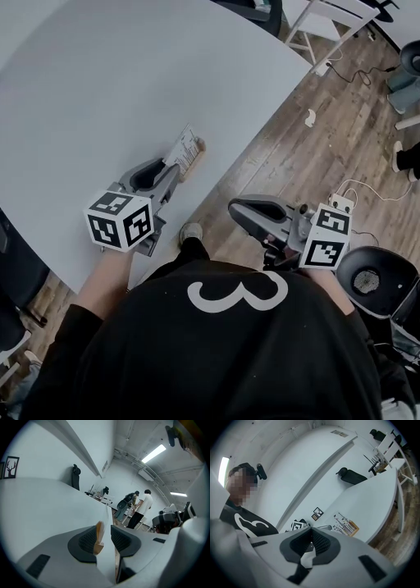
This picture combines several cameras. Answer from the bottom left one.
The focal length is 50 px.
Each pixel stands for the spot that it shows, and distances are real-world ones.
What distance is there between the spot at pixel (x=113, y=475) and the spot at pixel (x=99, y=458)? Answer: About 1.61 metres
How far away from the viewer does the spot at pixel (x=116, y=506) sit? Answer: About 2.99 metres
Which of these two is further from the camera: the spot at pixel (x=99, y=458), the spot at pixel (x=63, y=476)? Answer: The spot at pixel (x=99, y=458)
how far the spot at pixel (x=116, y=506) from the spot at pixel (x=130, y=460) Answer: About 2.63 metres
Depth check: is the spot at pixel (x=113, y=475) in front of the spot at pixel (x=84, y=485) from the camera's point of view? Answer: No
Tell me how far into the scene the spot at pixel (x=130, y=460) sits, measured from the camera. Answer: About 1.84 metres
What depth does the camera see the spot at pixel (x=118, y=458) at? Answer: About 2.19 metres
